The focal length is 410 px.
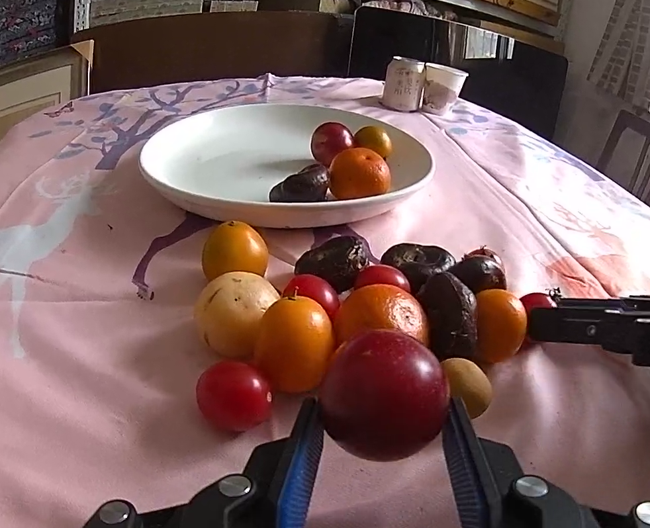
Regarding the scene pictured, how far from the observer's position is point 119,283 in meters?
0.23

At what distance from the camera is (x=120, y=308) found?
210 mm

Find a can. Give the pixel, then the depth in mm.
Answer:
(404, 83), 620 mm

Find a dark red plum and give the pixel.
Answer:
(382, 396)

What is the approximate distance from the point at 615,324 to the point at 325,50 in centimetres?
136.3

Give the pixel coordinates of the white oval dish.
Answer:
(216, 166)

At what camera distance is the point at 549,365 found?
7.43 inches

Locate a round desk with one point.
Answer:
(57, 404)

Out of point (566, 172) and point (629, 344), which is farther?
point (566, 172)

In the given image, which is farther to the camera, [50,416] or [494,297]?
[494,297]

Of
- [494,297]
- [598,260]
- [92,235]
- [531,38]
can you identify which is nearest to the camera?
[494,297]

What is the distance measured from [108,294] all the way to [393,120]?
484mm

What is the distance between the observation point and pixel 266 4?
123.5 centimetres

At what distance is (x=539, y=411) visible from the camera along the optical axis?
163mm

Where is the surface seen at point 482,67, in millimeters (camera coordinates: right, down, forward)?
(566, -768, 1345)

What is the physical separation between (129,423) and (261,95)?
0.59 m

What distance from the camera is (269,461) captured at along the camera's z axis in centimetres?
8.9

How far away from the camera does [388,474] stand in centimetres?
13.8

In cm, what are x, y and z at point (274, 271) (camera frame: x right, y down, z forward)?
(-3.1, 0.4, 24.7)

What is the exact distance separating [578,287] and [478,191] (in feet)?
0.53

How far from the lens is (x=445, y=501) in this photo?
0.12m

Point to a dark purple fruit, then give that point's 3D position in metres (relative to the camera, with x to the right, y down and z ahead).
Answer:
(300, 184), at (-0.017, -0.054, 0.273)

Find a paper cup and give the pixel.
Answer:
[442,88]
